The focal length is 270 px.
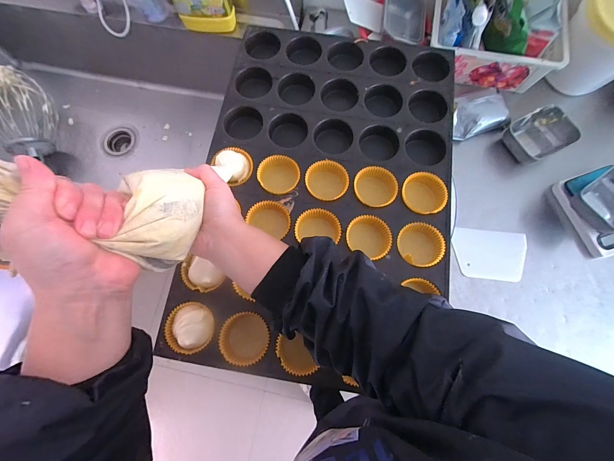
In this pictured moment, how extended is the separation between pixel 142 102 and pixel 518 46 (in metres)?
1.19

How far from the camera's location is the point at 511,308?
1.839 feet

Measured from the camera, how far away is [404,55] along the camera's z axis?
1.683 feet

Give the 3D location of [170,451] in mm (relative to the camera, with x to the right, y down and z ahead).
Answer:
(-613, 991, 1204)

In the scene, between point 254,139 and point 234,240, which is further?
point 254,139

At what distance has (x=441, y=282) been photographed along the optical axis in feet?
1.30

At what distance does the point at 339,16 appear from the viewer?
0.72m

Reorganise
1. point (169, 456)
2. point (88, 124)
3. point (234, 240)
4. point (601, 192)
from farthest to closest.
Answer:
point (169, 456) → point (88, 124) → point (601, 192) → point (234, 240)

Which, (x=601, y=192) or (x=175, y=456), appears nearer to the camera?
(x=601, y=192)

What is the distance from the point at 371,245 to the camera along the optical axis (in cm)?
43.5

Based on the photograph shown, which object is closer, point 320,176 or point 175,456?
point 320,176

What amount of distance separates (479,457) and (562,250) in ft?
2.25

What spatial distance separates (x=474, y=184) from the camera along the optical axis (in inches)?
24.68

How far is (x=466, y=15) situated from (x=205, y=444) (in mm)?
1777

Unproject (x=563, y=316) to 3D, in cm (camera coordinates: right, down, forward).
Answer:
(53.2, 17.7, 56.2)

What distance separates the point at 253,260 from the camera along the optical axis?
27.1 centimetres

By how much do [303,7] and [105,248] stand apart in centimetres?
89.3

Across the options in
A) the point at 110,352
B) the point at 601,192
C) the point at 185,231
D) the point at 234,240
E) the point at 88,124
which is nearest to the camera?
the point at 110,352

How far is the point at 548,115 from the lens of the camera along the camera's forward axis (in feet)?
2.12

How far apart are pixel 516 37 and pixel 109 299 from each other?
80.5cm

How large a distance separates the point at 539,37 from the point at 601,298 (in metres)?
0.57

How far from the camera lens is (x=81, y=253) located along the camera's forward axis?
192 millimetres

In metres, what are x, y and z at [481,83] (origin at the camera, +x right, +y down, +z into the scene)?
(0.444, -0.374, 0.690)
